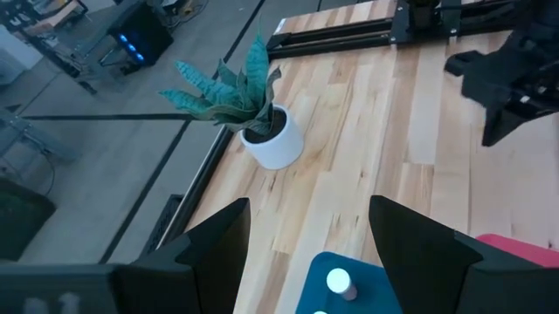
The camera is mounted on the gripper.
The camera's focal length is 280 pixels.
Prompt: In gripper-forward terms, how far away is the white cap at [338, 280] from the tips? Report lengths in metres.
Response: The white cap at [338, 280] is 0.155 metres ahead.

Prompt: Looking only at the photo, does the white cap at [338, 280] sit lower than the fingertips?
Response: Yes.

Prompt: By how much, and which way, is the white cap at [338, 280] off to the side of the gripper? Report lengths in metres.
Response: Looks like 0.053 metres to the right.

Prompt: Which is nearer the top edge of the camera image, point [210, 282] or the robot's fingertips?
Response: The robot's fingertips are nearer the top of the camera image than point [210, 282].

